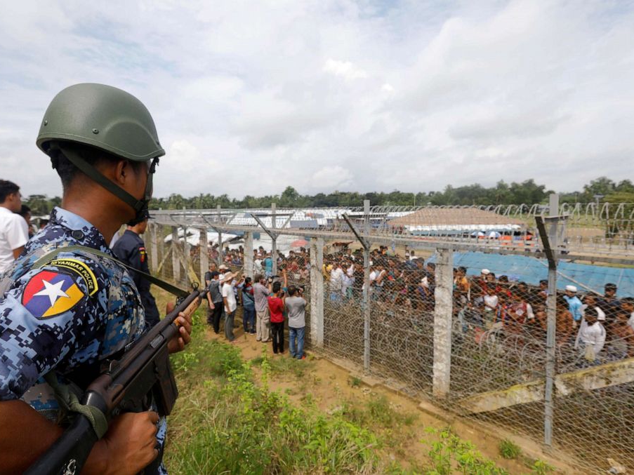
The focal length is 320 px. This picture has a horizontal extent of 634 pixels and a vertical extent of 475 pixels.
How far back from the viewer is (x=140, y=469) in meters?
0.98

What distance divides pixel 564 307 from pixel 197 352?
640cm

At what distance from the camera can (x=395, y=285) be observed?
19.5 ft

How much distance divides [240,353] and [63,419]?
6809mm

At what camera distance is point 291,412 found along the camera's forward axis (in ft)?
10.8

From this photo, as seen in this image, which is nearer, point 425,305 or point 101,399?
point 101,399

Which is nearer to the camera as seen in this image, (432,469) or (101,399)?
(101,399)

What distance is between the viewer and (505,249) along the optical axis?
4.21 metres

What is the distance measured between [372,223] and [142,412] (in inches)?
205

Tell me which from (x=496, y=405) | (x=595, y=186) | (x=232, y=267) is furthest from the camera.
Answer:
(x=595, y=186)

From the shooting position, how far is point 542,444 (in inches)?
171

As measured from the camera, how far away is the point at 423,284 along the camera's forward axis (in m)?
5.40

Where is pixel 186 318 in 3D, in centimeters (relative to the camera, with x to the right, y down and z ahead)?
(-70, 44, 170)

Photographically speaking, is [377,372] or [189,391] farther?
[377,372]

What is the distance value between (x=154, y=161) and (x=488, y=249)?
4150 mm

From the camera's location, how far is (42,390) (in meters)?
0.96

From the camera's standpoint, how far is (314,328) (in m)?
7.17

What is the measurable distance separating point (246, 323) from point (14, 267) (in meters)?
8.15

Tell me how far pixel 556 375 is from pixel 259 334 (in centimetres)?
607

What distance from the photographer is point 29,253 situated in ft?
3.32

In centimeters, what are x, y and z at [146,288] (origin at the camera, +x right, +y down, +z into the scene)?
(-190, 57, 352)

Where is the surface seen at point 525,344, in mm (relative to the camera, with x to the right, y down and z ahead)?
(2750, 1425, 4397)

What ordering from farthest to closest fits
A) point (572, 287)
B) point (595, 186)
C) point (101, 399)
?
1. point (595, 186)
2. point (572, 287)
3. point (101, 399)
